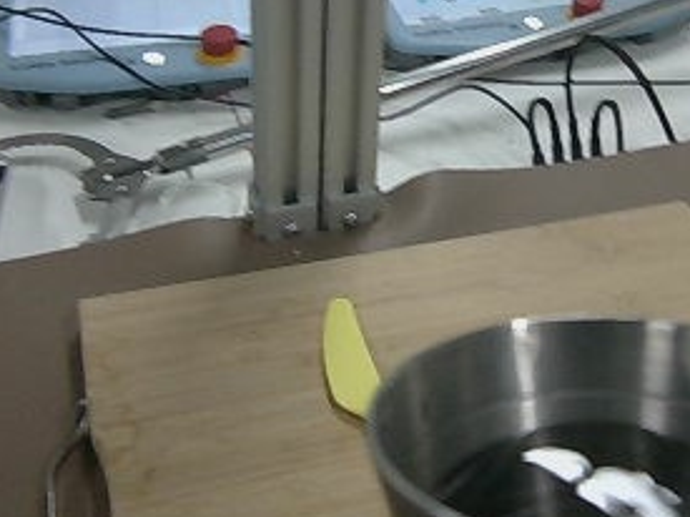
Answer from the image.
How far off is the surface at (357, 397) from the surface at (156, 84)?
446mm
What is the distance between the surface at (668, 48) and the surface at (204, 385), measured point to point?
630mm
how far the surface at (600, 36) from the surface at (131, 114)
380mm
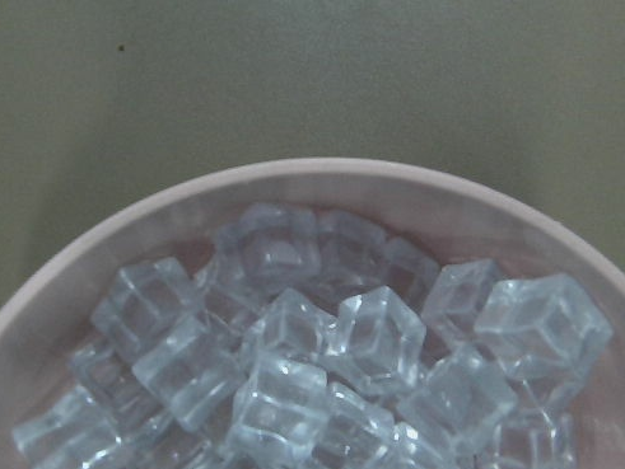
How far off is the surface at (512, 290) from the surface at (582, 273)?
21mm
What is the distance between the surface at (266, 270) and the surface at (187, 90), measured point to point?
96mm
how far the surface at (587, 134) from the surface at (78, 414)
215mm
